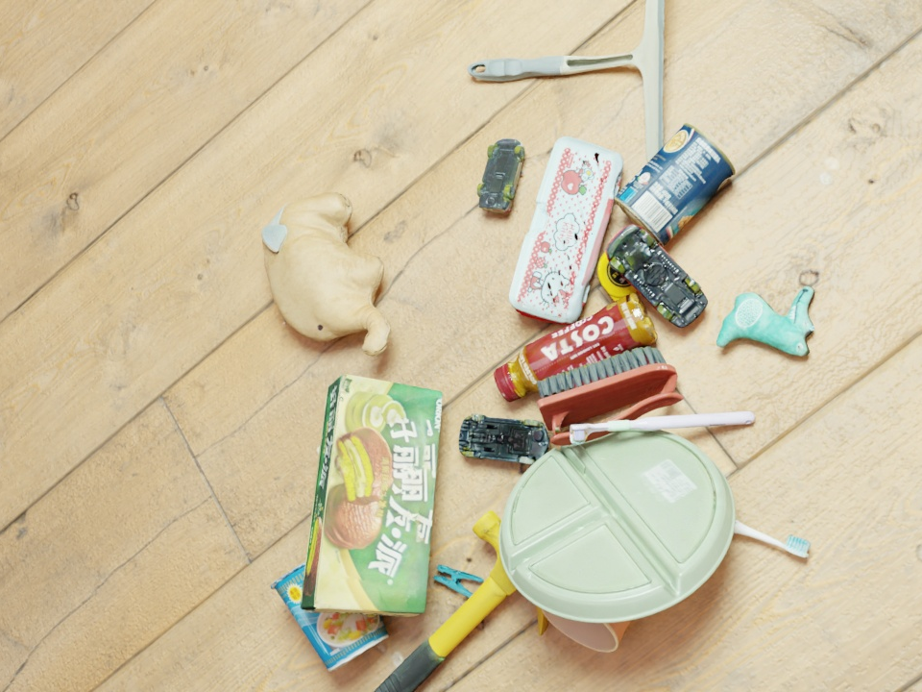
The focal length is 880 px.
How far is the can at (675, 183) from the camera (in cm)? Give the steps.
Opposite edges: (713, 144), (638, 223)
Actual size ≈ 11.5 cm
Size in pixels = sqrt((713 - 638)^2 + (223 - 144)^2) = 109 px
Distance from the camera = focal length * actual size / size in pixels = 880 * 11.5 / 109 = 92.8 cm
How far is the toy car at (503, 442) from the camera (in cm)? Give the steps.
Opposite edges: (459, 435), (549, 444)
Actual size ≈ 9.8 cm
Size in pixels = sqrt((549 - 459)^2 + (444 - 435)^2) = 90 px
Distance from the camera = focal length * actual size / size in pixels = 880 * 9.8 / 90 = 95.8 cm
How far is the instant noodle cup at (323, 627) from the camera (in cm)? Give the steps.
Opposite edges: (301, 564), (360, 654)
Actual size ≈ 11.5 cm
Size in pixels = sqrt((360 - 301)^2 + (654 - 564)^2) = 108 px
Distance from the camera = focal length * actual size / size in pixels = 880 * 11.5 / 108 = 93.7 cm
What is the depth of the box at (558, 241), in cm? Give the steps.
Opposite edges: (592, 144), (540, 319)
Actual size ≈ 19.9 cm
Size in pixels = sqrt((592 - 540)^2 + (319 - 144)^2) = 183 px
Distance from the camera = focal length * actual size / size in pixels = 880 * 19.9 / 183 = 95.7 cm
